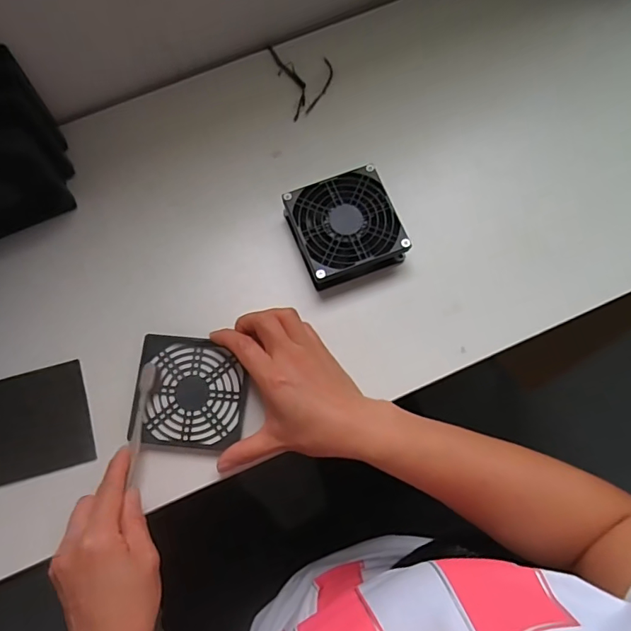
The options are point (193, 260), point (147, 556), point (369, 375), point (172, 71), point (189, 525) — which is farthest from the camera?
point (189, 525)

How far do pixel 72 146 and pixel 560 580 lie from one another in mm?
552

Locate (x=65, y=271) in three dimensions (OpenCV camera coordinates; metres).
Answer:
(-0.239, -0.042, 0.451)

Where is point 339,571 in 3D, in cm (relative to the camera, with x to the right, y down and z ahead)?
(2.5, 26.2, 47.9)

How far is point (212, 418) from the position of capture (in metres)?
0.416

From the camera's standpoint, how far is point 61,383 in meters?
0.418

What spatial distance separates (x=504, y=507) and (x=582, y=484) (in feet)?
0.204

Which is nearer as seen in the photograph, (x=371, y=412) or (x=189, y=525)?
(x=371, y=412)

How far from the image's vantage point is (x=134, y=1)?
476mm

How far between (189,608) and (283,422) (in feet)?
1.281

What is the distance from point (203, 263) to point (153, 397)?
5.45 inches

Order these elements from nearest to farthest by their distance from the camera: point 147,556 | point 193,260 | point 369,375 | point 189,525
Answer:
point 147,556 → point 369,375 → point 193,260 → point 189,525

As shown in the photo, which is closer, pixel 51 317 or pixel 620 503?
pixel 620 503

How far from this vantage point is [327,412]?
0.372m

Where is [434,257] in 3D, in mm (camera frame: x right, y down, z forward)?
(113, -54, 468)

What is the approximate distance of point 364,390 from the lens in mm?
418

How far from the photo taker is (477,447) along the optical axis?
0.373 metres

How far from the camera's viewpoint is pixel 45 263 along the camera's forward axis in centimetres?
45.2

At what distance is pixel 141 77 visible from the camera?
513 mm

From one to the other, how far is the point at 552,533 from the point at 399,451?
12.1cm

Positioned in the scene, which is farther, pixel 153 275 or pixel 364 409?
pixel 153 275

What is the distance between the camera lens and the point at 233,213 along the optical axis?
1.594 feet

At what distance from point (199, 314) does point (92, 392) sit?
0.118m
